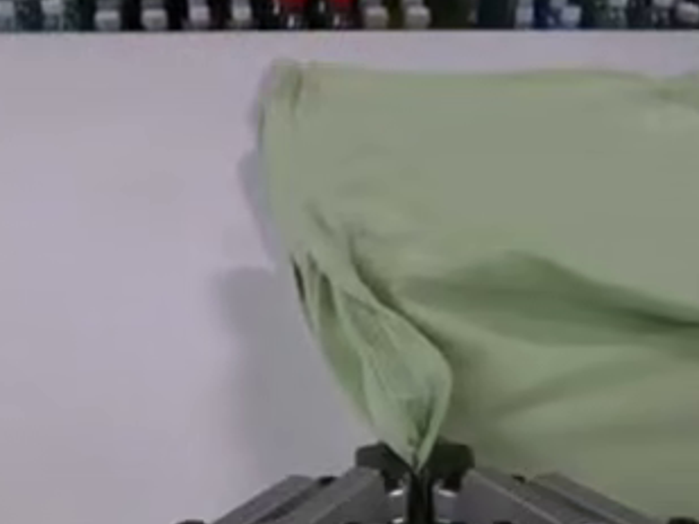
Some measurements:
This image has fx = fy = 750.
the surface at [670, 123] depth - 41 centimeters
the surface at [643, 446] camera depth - 24 centimeters
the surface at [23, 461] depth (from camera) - 23 centimeters
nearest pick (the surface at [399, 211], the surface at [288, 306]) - the surface at [288, 306]
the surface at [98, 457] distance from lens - 24 centimeters
